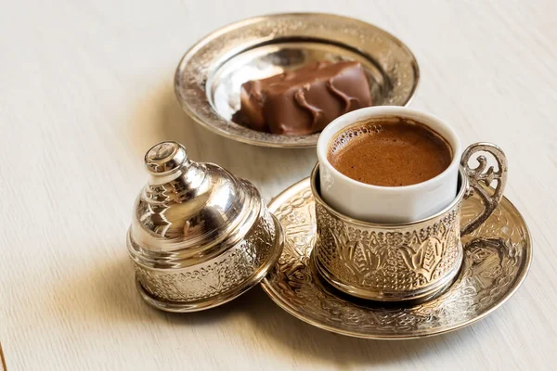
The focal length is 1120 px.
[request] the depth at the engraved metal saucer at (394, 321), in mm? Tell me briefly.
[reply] The depth of the engraved metal saucer at (394, 321) is 454 mm.
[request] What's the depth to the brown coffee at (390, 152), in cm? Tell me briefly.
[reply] The distance from the camera to the brown coffee at (390, 152) is 46.8 cm.
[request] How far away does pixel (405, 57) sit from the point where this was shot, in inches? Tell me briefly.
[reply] Relative to the camera, pixel (405, 57) sits at a depth of 23.9 in.
